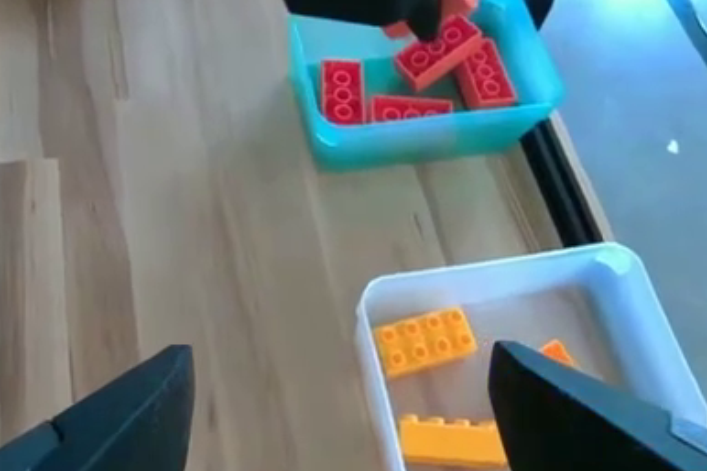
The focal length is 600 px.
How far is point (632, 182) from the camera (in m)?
1.53
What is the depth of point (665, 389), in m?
0.36
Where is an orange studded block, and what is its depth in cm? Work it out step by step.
Pixel: (429, 59)
Endpoints: (403, 77), (474, 26)
Size in pixels = sqrt((474 - 403)**2 + (77 - 26)**2) = 87 px
Physical size ~ 6.9 cm
Distance from the camera = focal length * physical size / size in pixels = 600 * 6.9 / 87 = 47.6 cm
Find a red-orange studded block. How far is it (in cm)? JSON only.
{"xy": [343, 87], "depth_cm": 45.4}
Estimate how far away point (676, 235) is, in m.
1.48
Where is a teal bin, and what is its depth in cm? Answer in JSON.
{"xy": [469, 132], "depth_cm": 43.7}
